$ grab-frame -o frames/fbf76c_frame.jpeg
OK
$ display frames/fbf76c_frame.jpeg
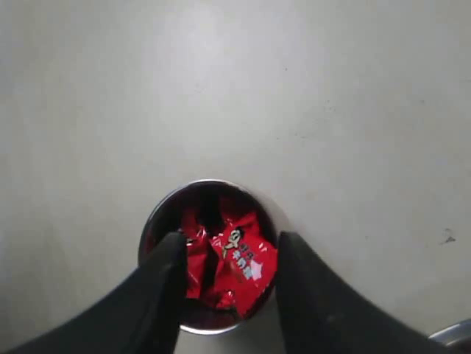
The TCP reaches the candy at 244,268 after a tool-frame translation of 6 millimetres to the right, 32 millimetres down and 38 millimetres forward.
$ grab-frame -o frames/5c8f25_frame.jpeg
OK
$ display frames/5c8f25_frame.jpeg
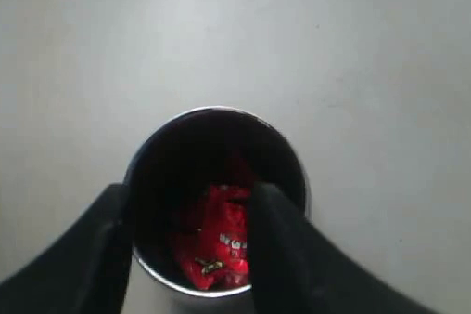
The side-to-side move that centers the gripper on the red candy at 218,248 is 11 millimetres to the right.
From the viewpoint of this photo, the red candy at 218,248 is 180 millimetres away.
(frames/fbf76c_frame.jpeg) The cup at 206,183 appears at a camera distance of 173 millimetres.
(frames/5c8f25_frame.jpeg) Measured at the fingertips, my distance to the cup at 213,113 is 62 millimetres.
